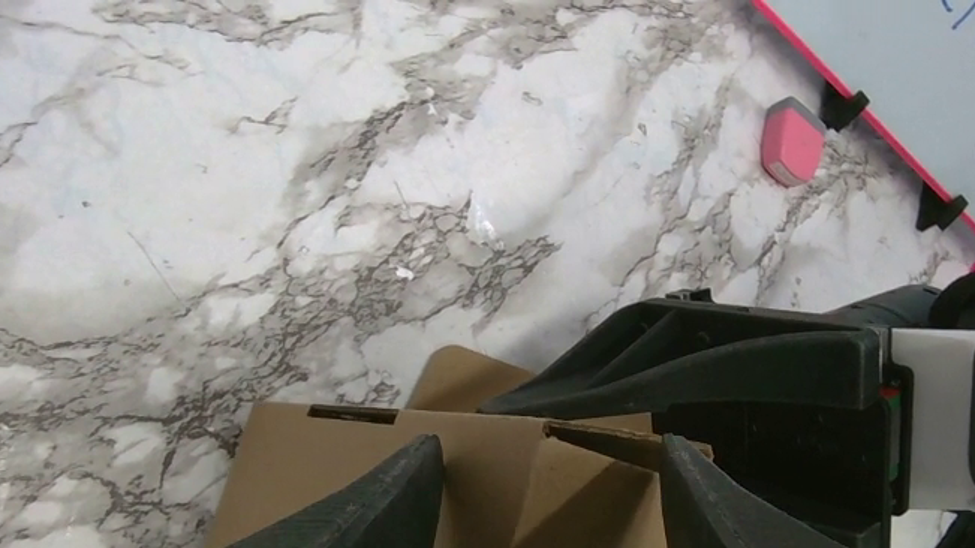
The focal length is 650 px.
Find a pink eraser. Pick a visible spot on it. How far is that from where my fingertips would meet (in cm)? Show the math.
Where the fingertips would meet: pixel (549, 449), depth ~ 14.9 cm
Pink eraser: pixel (793, 135), depth ~ 45.5 cm
Forward = object depth - fingertip depth = 45.5 - 14.9 = 30.6 cm
Right of the fingertips ~ 15.7 cm
Down from the fingertips ~ -18.2 cm
Distance = sqrt(forward**2 + right**2 + down**2) = sqrt(30.6**2 + 15.7**2 + (-18.2)**2) = 38.9 cm
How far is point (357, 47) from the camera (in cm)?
30.7
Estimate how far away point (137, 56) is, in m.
0.257
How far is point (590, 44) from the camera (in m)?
0.387
